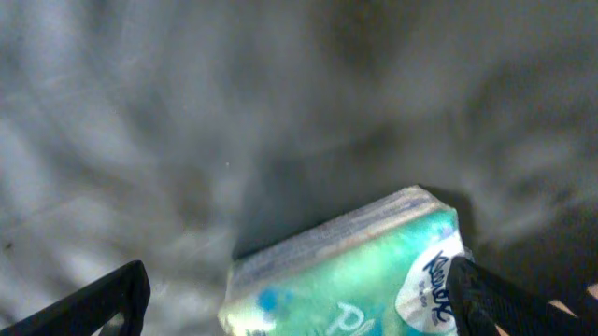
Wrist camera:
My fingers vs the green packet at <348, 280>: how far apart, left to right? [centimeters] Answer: 1.5 to the right
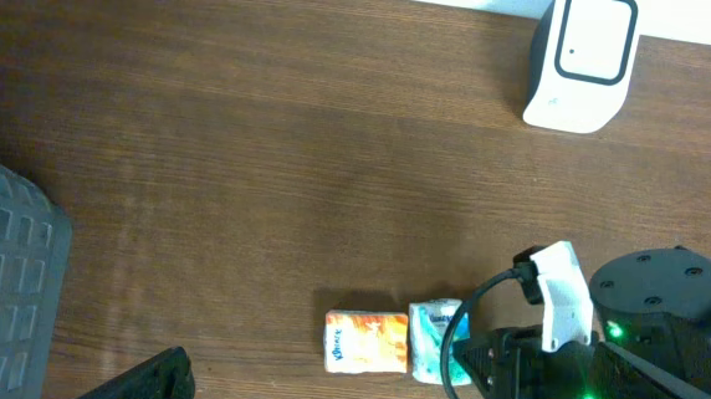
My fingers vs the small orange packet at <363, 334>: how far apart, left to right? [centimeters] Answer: 2.8 to the left
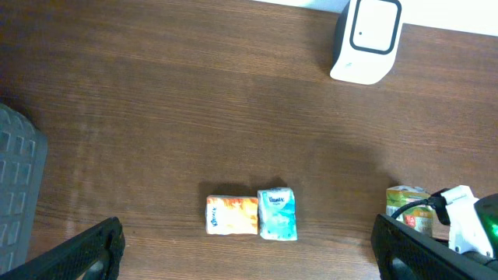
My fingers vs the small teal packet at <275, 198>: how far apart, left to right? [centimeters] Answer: 3.7 to the right
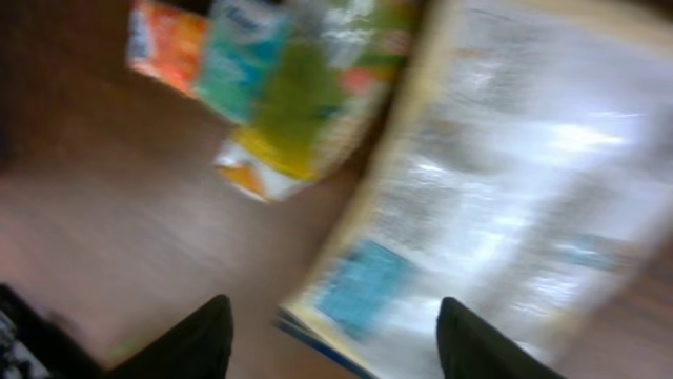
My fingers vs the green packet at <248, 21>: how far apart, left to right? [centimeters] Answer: 5.1 to the left
